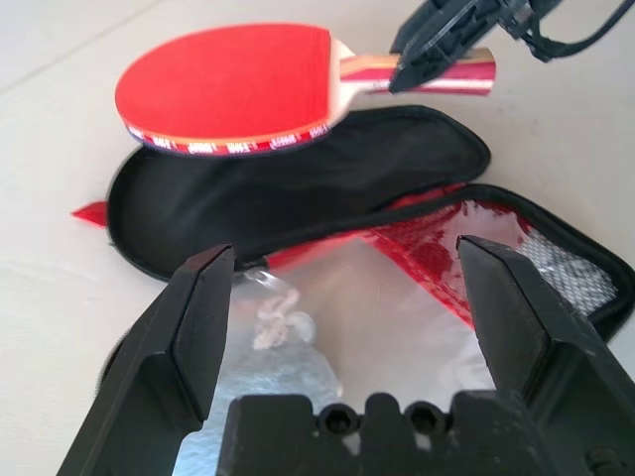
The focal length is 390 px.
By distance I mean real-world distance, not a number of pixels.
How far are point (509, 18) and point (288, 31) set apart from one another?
18.6 cm

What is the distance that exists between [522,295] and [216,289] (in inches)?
3.07

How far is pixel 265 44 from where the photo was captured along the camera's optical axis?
1.102ft

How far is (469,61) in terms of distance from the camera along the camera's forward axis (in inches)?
10.37

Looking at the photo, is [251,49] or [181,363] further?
[251,49]

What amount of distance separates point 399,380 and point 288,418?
0.531ft

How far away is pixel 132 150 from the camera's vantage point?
1.109 feet

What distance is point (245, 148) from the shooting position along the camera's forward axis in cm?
26.9

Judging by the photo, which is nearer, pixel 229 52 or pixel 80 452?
pixel 80 452

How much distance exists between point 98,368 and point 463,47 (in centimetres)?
29.2

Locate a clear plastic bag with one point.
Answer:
(289,338)

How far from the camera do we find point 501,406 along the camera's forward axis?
0.06 m

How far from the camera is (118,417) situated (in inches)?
2.58

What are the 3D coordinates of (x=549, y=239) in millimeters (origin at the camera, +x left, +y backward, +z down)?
(-155, -259, -1)

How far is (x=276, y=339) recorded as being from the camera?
0.729ft

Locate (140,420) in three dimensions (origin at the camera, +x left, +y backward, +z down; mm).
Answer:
(33, -72, 34)

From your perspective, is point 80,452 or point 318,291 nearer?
point 80,452

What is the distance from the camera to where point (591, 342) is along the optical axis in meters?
0.07
